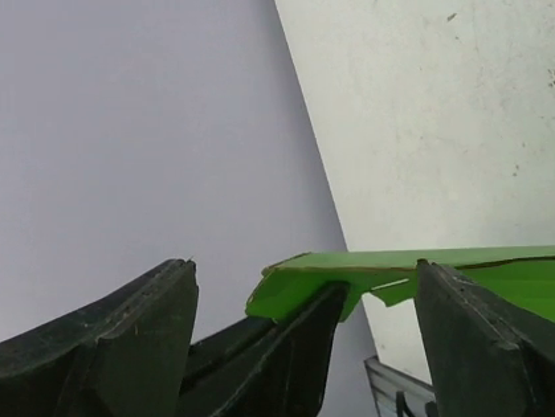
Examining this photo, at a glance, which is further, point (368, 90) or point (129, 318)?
point (368, 90)

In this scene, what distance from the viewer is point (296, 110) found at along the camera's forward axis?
0.813 metres

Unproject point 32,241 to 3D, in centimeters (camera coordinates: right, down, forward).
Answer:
(-32.8, 4.4, 72.0)

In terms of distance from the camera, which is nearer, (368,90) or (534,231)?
(534,231)

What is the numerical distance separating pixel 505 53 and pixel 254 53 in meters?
0.516

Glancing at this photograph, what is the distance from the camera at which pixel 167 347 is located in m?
0.123

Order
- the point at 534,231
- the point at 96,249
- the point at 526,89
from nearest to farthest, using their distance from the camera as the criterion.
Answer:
the point at 526,89 < the point at 534,231 < the point at 96,249

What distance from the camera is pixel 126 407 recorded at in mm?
98

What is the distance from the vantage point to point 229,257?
2.548ft

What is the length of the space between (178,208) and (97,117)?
0.565 ft

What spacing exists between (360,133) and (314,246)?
24.3 cm

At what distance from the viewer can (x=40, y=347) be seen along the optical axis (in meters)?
0.086

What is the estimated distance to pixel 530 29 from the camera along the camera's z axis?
0.317m

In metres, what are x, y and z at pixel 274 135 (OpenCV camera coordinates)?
(-0.003, -0.113, 0.803)

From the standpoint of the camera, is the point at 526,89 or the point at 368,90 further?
the point at 368,90

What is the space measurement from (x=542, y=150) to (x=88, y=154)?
60.1 centimetres

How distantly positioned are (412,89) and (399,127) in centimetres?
5.4

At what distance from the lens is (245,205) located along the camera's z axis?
0.787 m

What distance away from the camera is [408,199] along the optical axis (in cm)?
54.4

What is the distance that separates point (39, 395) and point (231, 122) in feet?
2.410

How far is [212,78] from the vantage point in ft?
2.584

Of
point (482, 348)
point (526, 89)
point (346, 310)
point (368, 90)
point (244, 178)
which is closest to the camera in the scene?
point (482, 348)

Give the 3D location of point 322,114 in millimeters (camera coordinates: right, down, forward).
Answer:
(63, -131, 720)
